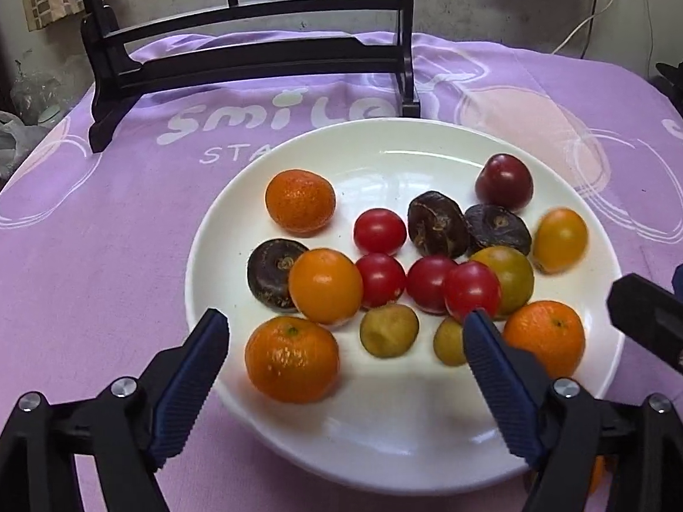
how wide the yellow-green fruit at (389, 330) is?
30 millimetres
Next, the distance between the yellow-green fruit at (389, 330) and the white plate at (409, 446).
58 millimetres
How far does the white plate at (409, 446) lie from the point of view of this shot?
141 millimetres
